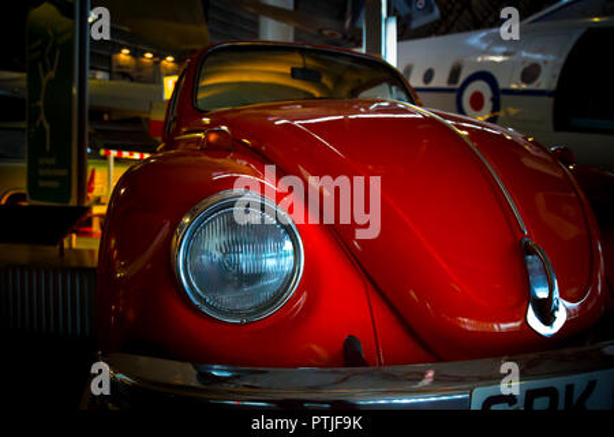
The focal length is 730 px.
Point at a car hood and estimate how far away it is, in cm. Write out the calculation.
Position in the image: (444, 215)
Edge pixels: (223, 111), (596, 316)
Size in the image = sqrt((596 - 223)^2 + (316 - 111)^2) = 426 px
Physical size: about 80.3 cm
Depth = focal length * physical size / size in the image = 730 * 80.3 / 426 = 137.6 cm
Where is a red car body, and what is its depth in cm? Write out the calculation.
Position in the image: (347, 276)
Edge pixels: (105, 235), (601, 243)
Size in the image = sqrt((601 - 105)^2 + (243 - 235)^2) = 496 px
Physical size: about 89.3 cm
Depth = focal length * physical size / size in the image = 730 * 89.3 / 496 = 131.4 cm
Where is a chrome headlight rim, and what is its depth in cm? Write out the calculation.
Position in the image: (209, 212)
Edge pixels: (182, 219), (294, 291)
Size in the image = sqrt((294 - 182)^2 + (291 - 219)^2) = 133 px
Physical size: about 22.1 cm
Depth = focal length * physical size / size in the image = 730 * 22.1 / 133 = 121.3 cm
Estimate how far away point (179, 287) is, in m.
1.201
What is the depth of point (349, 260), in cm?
131.0
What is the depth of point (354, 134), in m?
1.451
